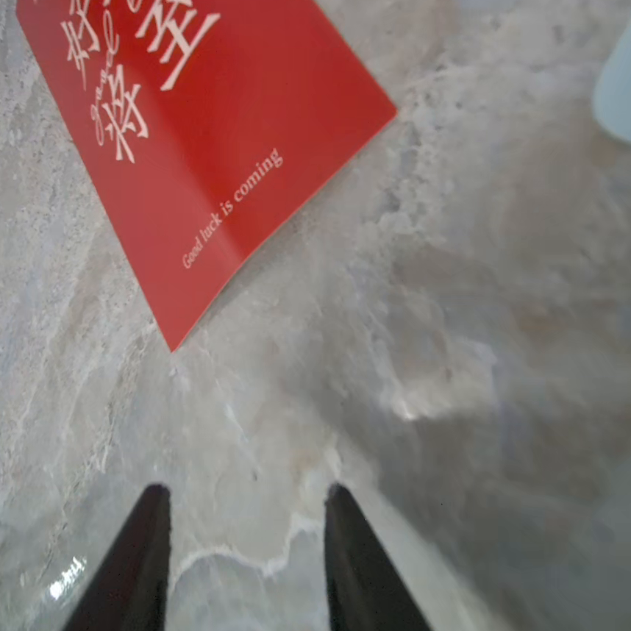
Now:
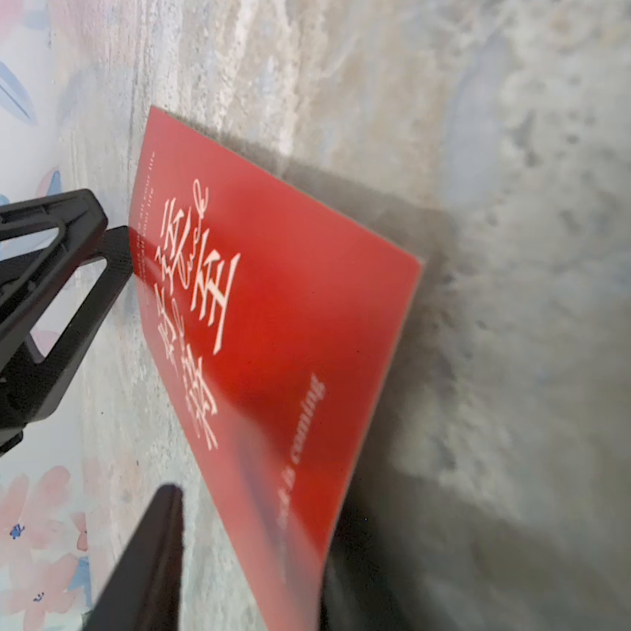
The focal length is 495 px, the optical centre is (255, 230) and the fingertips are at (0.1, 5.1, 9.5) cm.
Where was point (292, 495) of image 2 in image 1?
[225, 220]
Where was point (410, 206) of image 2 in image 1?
[423, 1]
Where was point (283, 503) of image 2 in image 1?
[214, 222]
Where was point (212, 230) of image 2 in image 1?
out of view
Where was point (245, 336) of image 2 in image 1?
[206, 85]
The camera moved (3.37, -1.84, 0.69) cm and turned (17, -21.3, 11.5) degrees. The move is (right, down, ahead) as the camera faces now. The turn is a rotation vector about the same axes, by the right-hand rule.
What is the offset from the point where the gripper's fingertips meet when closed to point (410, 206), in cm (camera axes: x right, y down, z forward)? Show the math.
Match in image 1: (423, 1)
Lens distortion: small
With the camera's turn undone = (423, 1) rotated by (-17, 21.3, -11.5) degrees = (592, 86)
Parallax in x = 592 - 410 = 182 px
Pixels from centre = 592 - 255 = 337 px
Depth = (focal length × move right - pixels from centre × move ahead) / parallax = (495 × 3.37 - 337 × 0.69) / 182 = (1668.15 - 232.53) / 182 = 1435.62 / 182 = 7.9 cm
Right of the camera = (x - centre x) × depth / focal length = (410 - 255) × 7.9 / 495 = 2.5 cm
Down from the camera = (y - centre y) × depth / focal length = (206 - 230) × 7.9 / 495 = -0.4 cm
Offset = (right, down, depth) - fingertips = (2.5, -0.4, 7.9) - (0.1, 5.1, 9.5) = (2.4, -5.5, -1.6) cm
If I closed now, would that point be between the fingertips? no
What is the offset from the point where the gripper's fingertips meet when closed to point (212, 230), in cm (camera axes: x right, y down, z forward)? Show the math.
Match in image 1: out of view, so can't triangulate
Depth ≈ 12.1 cm
Right of the camera = (x - centre x) × depth / focal length = (212 - 255) × 12.1 / 495 = -1.1 cm
Down from the camera = (y - centre y) × depth / focal length = (230 - 230) × 12.1 / 495 = 0.0 cm
Offset = (right, down, depth) - fingertips = (-1.1, 0.0, 12.1) - (0.1, 5.1, 9.5) = (-1.2, -5.1, 2.6) cm
If I closed now, would that point be between the fingertips? no
